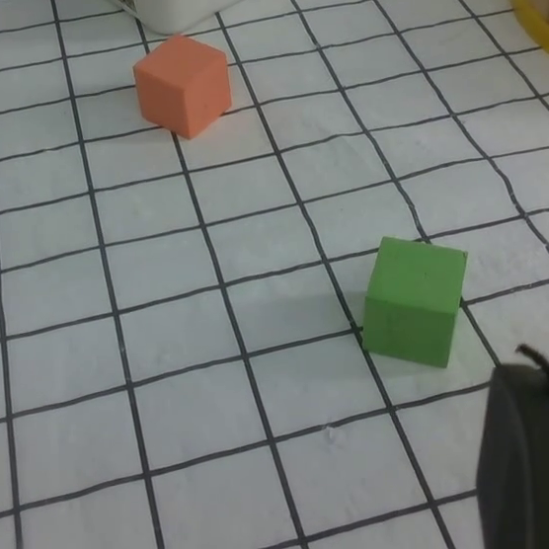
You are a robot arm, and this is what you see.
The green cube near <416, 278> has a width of 0.034 meters.
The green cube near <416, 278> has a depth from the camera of 0.345 meters.
